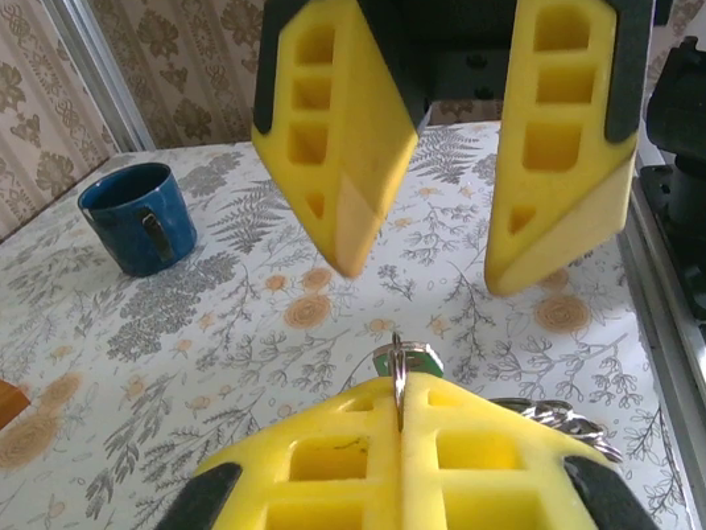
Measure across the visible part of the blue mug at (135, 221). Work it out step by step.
Real span: about 8.3 cm
Edges: (101, 239), (182, 198)
Span in pixels = sqrt((182 - 101)^2 + (239 - 198)^2) = 91 px
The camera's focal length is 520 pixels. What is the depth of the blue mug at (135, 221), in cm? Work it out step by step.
Depth = focal length * real span / span in pixels = 520 * 8.3 / 91 = 47.4 cm
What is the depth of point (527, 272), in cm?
10.4
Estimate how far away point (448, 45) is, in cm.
15.3
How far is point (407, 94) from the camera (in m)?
0.155
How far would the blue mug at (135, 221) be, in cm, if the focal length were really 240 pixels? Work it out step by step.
Depth = focal length * real span / span in pixels = 240 * 8.3 / 91 = 21.9 cm
